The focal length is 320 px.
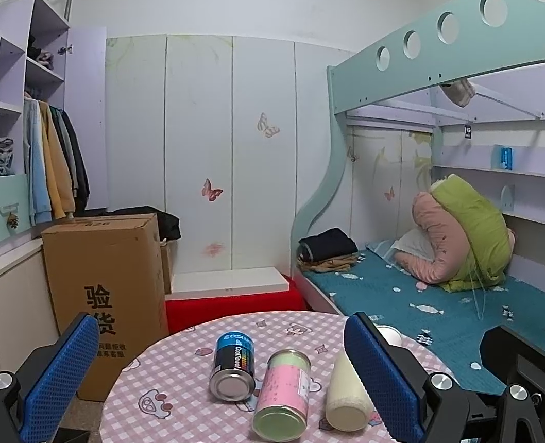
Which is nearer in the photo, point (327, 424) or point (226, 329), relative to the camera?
point (327, 424)

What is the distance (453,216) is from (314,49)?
133.3 centimetres

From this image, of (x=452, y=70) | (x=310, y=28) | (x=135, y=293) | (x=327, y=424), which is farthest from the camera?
(x=310, y=28)

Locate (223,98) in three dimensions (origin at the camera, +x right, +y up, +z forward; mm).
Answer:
(-275, 735, 1767)

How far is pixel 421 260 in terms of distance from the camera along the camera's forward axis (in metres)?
1.65

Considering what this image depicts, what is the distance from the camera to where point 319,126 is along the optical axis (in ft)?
6.38

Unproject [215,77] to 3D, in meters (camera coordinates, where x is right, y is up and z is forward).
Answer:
(-0.319, 0.867, 1.734)

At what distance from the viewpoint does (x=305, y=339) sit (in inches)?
23.63

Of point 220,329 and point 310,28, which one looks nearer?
point 220,329

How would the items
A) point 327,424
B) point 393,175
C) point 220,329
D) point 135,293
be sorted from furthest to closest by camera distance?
point 393,175, point 135,293, point 220,329, point 327,424

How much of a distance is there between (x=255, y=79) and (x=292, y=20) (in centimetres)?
53.4

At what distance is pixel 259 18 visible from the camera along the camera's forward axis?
1.76m

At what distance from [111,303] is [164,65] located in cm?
137.6

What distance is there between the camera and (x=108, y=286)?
1.07 meters

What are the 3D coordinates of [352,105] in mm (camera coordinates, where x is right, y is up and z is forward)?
(467, 648, 1678)

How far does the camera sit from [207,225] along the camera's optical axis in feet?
6.13

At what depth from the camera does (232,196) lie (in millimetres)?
1879

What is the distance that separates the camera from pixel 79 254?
1.02 m

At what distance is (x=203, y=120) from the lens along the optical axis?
1.76 m

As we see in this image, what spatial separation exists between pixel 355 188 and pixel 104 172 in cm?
157.2

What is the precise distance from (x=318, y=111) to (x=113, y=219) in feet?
4.54

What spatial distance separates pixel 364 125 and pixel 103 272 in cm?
178.3

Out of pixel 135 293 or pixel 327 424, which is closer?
pixel 327 424
